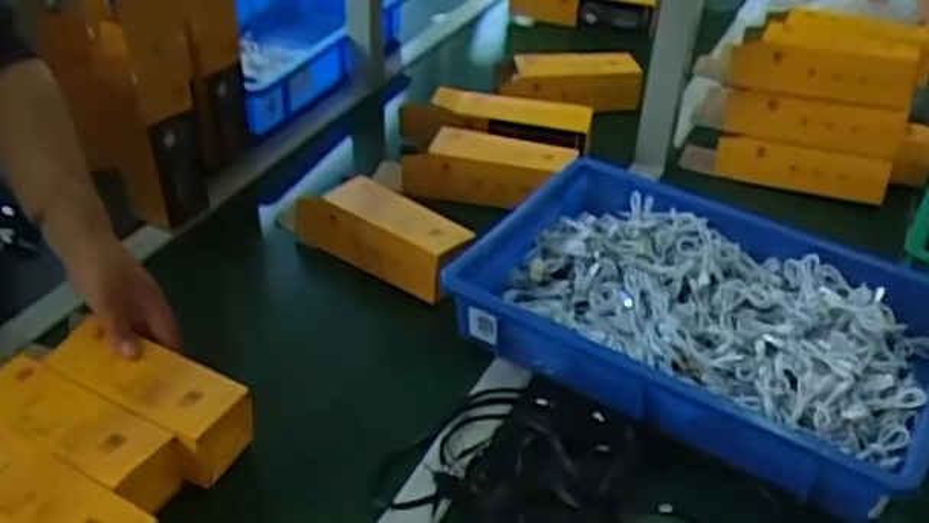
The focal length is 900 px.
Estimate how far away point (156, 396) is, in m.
0.730
